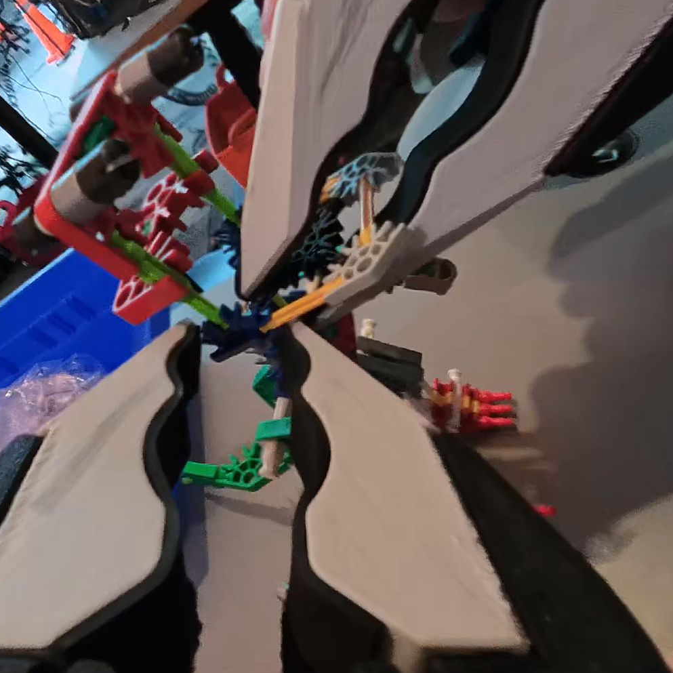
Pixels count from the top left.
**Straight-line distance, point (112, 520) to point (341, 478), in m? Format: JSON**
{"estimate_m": 0.035}

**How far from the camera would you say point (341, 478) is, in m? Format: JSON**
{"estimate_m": 0.085}

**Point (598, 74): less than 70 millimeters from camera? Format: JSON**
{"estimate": false}

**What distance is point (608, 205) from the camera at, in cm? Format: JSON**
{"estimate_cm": 30.8}

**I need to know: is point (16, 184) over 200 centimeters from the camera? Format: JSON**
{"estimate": true}

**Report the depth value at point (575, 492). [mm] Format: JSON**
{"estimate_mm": 235}

